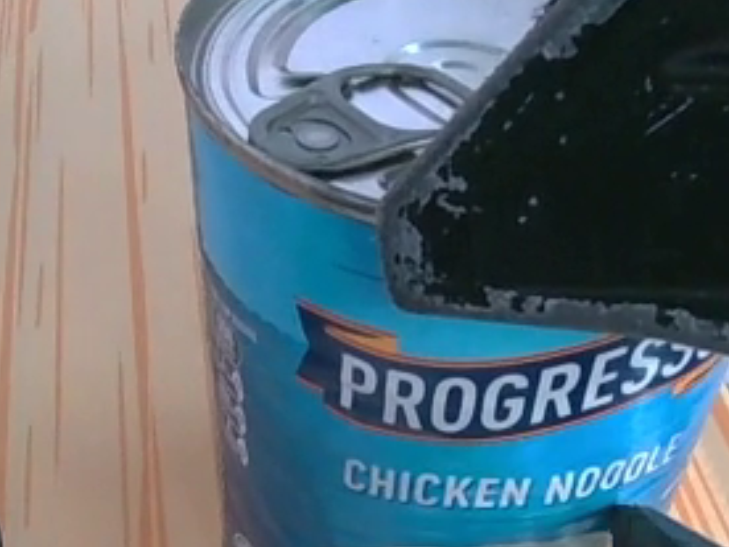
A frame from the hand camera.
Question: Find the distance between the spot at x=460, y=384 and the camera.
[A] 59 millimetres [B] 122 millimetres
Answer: [B]

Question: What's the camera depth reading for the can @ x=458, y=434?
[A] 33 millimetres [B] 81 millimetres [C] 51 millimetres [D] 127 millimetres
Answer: [D]

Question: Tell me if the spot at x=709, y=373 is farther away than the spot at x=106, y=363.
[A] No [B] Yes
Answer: [A]

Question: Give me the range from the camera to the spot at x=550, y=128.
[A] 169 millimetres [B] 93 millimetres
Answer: [B]

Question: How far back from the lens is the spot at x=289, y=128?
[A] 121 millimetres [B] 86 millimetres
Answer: [A]

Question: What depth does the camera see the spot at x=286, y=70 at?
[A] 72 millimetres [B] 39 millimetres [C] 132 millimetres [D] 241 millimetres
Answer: [C]

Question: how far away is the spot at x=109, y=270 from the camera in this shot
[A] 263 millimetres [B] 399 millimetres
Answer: [A]

